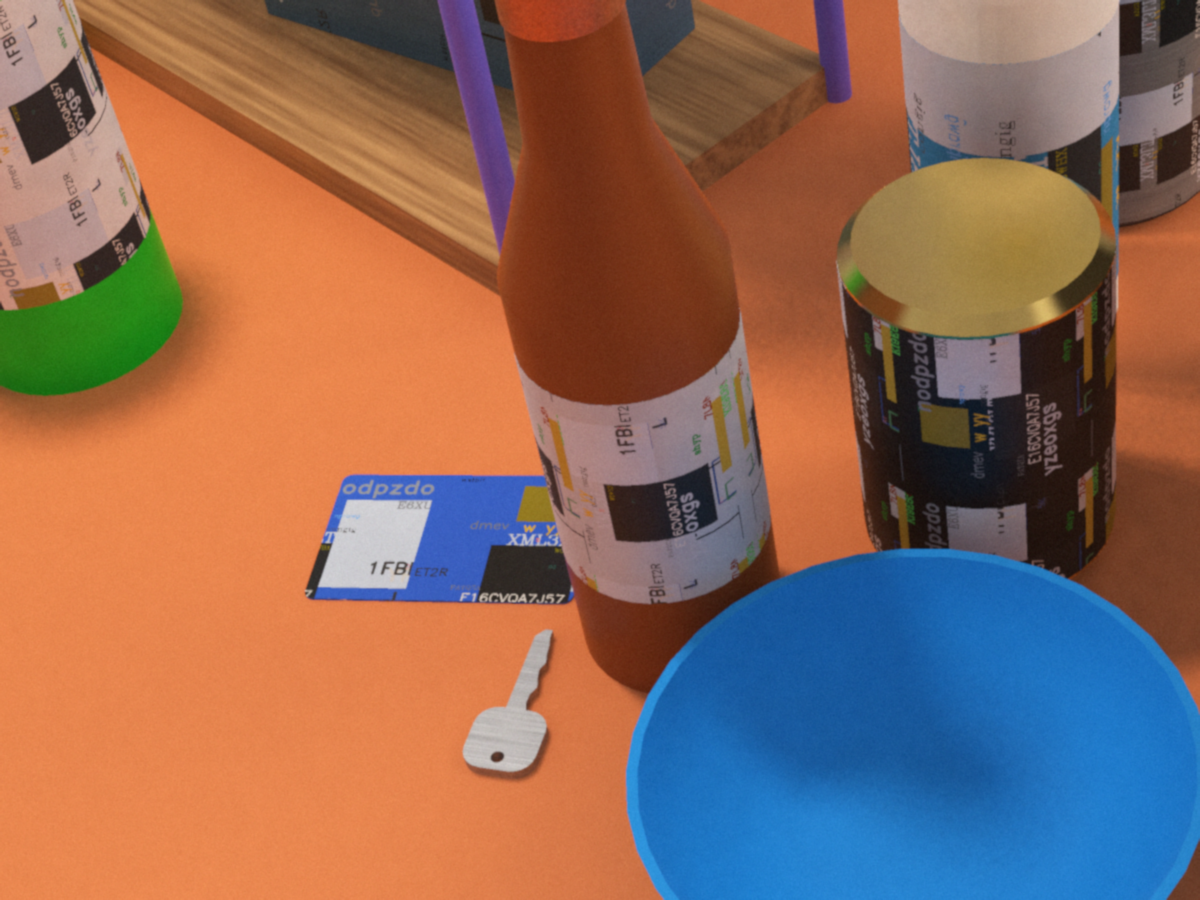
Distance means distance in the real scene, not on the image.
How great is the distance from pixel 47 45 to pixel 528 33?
259 mm

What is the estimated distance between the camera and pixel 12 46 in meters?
0.693

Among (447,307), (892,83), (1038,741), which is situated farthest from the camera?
(892,83)

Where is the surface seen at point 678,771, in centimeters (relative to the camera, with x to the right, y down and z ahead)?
(2.1, 8.5, 58.7)

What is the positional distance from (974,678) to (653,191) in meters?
0.171

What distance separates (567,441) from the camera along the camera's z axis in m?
0.576

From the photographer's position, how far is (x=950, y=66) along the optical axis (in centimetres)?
64.0

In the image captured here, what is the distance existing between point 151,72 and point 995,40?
410 millimetres

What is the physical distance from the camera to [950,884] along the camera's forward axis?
1.881 feet

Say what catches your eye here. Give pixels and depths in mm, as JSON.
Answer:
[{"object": "key", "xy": [512, 724], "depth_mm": 636}]

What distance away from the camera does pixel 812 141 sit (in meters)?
0.817

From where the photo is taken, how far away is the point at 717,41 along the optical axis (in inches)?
33.31

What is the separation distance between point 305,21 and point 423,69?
2.58 inches

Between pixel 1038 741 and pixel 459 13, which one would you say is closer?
pixel 1038 741

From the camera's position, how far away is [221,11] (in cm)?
91.9

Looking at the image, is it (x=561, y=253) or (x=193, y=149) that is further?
(x=193, y=149)

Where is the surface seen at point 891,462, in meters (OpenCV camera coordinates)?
(0.081, 0.003, 0.619)

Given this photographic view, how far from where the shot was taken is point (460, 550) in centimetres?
69.3
